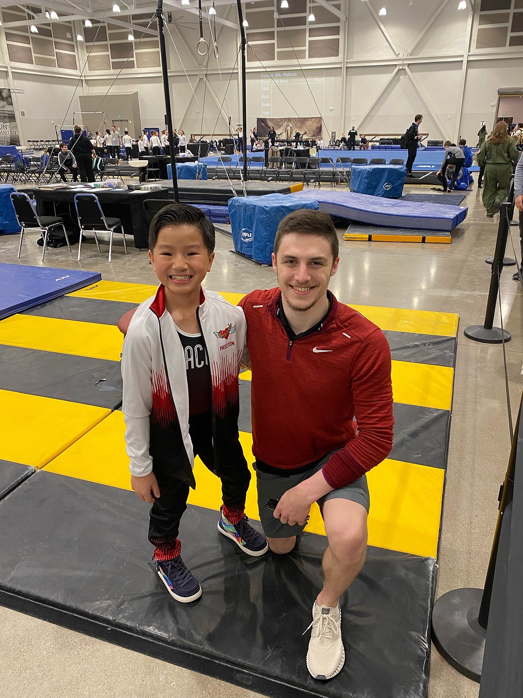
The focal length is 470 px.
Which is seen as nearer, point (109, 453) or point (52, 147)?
point (109, 453)

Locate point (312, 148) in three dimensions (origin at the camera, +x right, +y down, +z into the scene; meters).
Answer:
(1.97, -7.70, 18.14)

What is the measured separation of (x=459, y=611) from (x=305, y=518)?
0.73 m

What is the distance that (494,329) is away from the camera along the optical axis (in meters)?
4.30

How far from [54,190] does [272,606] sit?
7.46 m

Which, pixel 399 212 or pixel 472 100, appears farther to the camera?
pixel 472 100

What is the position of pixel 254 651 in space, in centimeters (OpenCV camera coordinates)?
(-3, 104, 161)

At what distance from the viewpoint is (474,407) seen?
3.16m

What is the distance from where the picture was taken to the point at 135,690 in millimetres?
1557

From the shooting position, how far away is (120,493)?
7.77 feet

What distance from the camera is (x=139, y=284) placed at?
18.9 ft

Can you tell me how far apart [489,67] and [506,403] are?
22951mm

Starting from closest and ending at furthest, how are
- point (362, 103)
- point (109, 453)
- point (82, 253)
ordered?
point (109, 453) → point (82, 253) → point (362, 103)

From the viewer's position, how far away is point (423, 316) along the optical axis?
4609mm

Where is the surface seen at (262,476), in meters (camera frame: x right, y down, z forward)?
(0.00, 0.49, 1.80)

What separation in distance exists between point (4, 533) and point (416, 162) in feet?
57.4

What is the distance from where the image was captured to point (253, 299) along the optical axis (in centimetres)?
165

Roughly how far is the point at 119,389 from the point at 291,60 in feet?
81.2

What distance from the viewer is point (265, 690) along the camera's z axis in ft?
5.04

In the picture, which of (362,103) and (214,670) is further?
(362,103)

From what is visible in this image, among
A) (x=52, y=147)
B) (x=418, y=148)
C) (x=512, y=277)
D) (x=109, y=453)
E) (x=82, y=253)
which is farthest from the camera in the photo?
(x=418, y=148)

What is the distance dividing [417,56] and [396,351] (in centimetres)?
2256

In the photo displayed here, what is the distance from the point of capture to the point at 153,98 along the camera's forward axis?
26.8 meters
